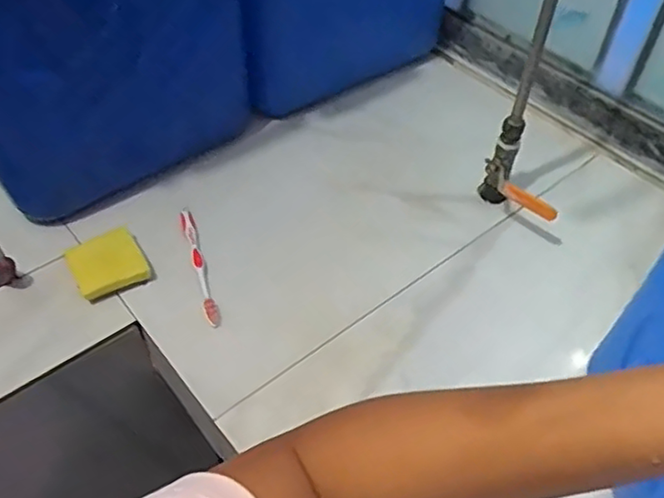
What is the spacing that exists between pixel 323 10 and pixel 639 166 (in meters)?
0.457

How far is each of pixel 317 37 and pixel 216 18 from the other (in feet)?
0.586

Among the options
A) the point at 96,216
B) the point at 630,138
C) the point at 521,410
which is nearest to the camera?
the point at 521,410

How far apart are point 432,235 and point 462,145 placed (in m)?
0.149

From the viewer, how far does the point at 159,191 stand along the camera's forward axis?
763 mm

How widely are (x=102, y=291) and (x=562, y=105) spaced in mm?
644

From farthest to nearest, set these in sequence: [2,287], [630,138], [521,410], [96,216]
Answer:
[630,138] → [96,216] → [2,287] → [521,410]

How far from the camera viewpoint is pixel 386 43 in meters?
0.903

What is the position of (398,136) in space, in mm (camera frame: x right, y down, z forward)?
(87, -149, 840)

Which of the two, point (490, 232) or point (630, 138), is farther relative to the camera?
point (630, 138)

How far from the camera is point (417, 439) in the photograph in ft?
0.960

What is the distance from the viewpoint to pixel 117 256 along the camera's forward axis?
26.54 inches

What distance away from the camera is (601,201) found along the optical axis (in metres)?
0.786

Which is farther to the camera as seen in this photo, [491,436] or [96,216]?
[96,216]

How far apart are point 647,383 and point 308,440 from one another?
0.542ft

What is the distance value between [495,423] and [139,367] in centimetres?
48.6

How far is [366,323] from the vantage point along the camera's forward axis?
658 mm

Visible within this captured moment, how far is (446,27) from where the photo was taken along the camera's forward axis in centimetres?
95.1

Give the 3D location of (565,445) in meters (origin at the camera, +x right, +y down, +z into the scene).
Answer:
(0.089, 0.075, 0.245)

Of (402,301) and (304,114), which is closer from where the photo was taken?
(402,301)

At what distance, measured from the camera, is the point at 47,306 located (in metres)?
0.656

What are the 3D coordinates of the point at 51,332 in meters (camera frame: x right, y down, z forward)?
(-0.291, 0.087, 0.642)

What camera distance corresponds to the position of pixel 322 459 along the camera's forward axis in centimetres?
31.4
